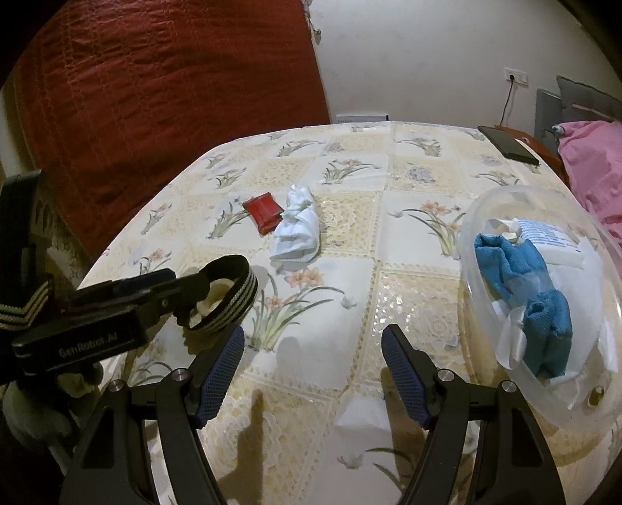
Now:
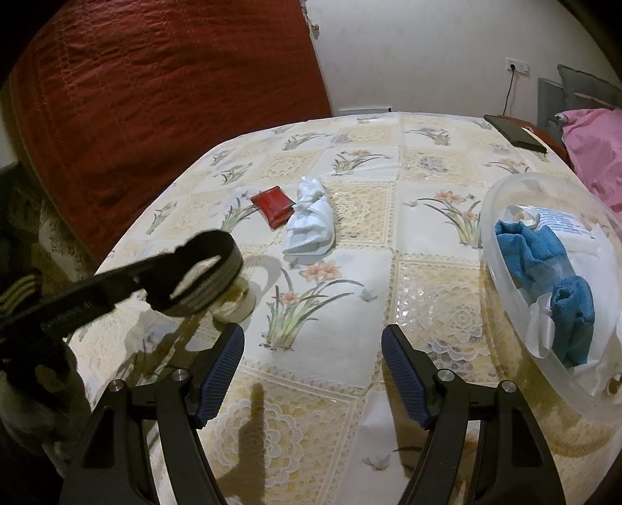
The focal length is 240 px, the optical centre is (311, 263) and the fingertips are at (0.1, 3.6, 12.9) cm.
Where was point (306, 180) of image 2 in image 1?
[295, 189]
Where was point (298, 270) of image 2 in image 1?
[284, 275]
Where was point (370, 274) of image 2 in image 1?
[351, 282]
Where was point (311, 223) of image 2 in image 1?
[297, 231]
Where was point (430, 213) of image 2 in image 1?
[414, 224]
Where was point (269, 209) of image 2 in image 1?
[259, 215]
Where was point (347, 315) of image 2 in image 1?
[327, 320]
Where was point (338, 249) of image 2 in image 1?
[322, 257]
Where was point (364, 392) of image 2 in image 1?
[339, 393]
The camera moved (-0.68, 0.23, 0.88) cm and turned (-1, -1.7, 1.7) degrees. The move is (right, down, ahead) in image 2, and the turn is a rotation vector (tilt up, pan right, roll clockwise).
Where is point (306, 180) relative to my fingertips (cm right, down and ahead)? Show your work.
Same point in image 1: (295, 189)
Lens distortion: small
Without the rotation = (295, 189) rotated by (1, 1.7, -1.7) degrees = (300, 185)
Disparity in x = 300 - 306 = -6 px, too small to triangulate
Depth by eye: about 22.6 cm
Right of the camera: about -0.5 cm
Down from the camera: about -8.1 cm
From the fingertips = (right, down, depth) - fingertips = (-0.5, -8.1, 22.6) - (0.1, 3.6, 12.9) = (-0.6, -11.7, 9.7) cm
If I closed now, would that point be between the fingertips? no
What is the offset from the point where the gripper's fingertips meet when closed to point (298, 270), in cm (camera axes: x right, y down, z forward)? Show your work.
Same point in image 1: (284, 275)
Lens distortion: small
Without the rotation = (284, 275) rotated by (1, 1.7, -1.7) degrees = (292, 271)
Disparity in x = 292 - 298 = -6 px, too small to triangulate
Depth by eye: about 18.8 cm
Right of the camera = (x - centre x) * depth / focal length = (298 - 311) * 18.8 / 240 = -1.0 cm
Down from the camera = (y - centre y) * depth / focal length = (270 - 263) * 18.8 / 240 = 0.5 cm
From the fingertips = (right, down, depth) - fingertips = (-1.0, 0.5, 18.8) - (0.1, 3.6, 12.9) = (-1.1, -3.1, 5.9) cm
If I closed now, would that point be between the fingertips? no
